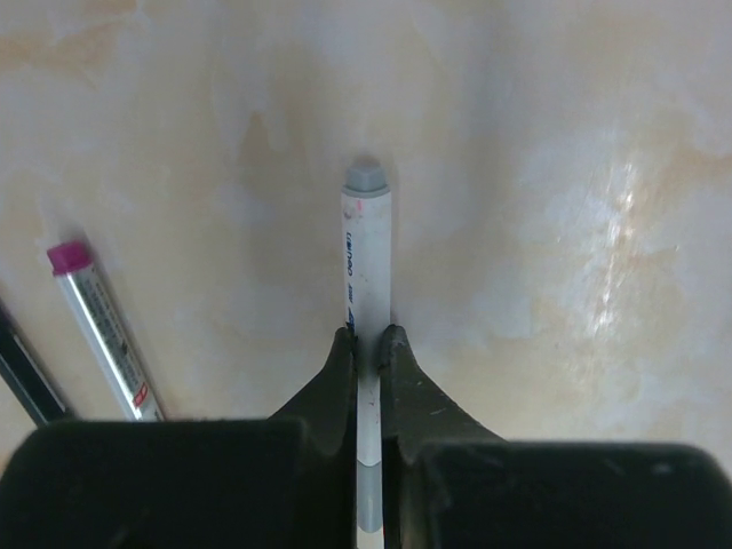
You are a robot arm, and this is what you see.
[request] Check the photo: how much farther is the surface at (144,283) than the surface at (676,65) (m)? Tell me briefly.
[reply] Looks like 0.033 metres.
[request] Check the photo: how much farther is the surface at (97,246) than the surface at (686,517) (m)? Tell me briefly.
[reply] Looks like 0.118 metres.
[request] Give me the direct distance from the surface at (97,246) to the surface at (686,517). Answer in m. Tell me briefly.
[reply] My estimate is 0.156 metres.
